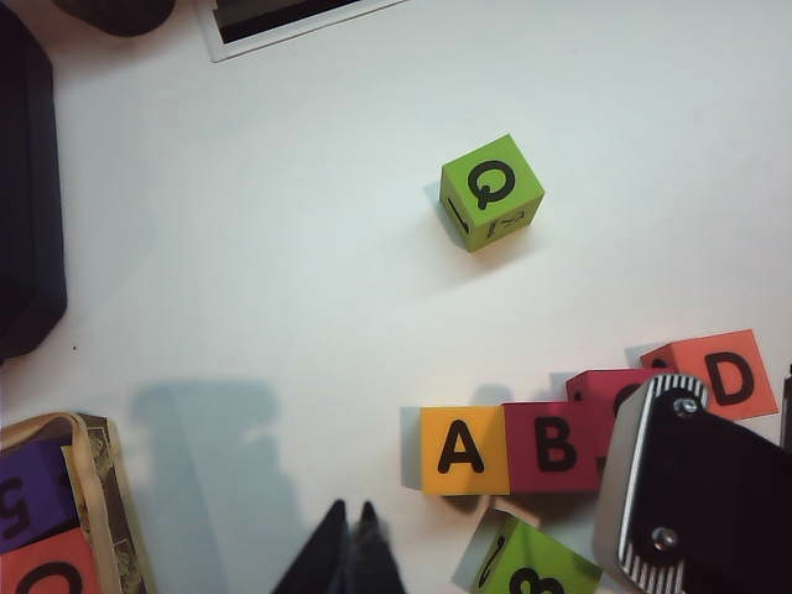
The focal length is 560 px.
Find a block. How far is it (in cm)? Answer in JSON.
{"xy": [490, 191], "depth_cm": 37.1}
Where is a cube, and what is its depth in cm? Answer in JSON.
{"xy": [724, 359], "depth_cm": 33.5}
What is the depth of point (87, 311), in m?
0.41
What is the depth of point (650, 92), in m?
0.44
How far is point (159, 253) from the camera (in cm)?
42.2
